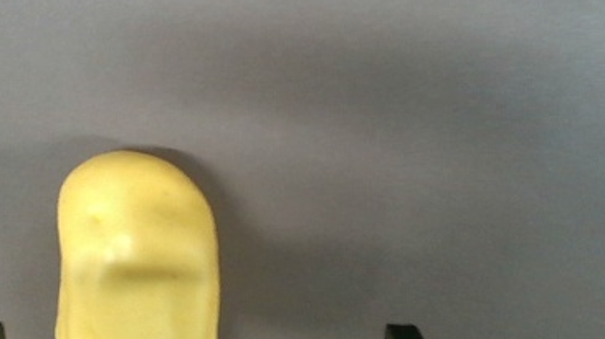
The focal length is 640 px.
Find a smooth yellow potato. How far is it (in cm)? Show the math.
Location: (138, 232)
Opposite edges: (59, 281), (218, 285)
Span in the image = √((218 − 59)² + (285 − 281)²) = 159 px
True span ≈ 5.1 cm
Distance from the camera = focal length × true span ÷ span in the image = 640 × 5.1 ÷ 159 = 20.5 cm
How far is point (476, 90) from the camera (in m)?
0.232
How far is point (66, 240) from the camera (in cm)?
20.4
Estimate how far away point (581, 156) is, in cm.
23.6
